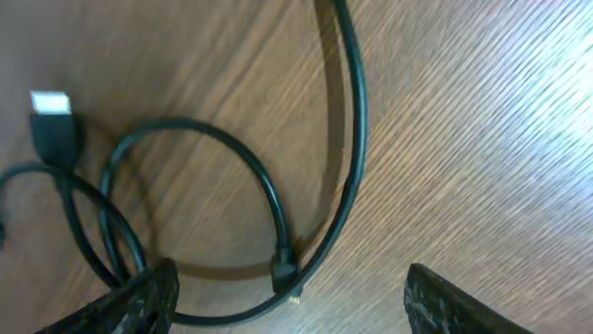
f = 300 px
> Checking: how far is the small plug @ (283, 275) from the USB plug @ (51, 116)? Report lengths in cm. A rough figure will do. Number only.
15
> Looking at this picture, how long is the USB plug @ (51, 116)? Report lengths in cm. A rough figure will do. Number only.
4
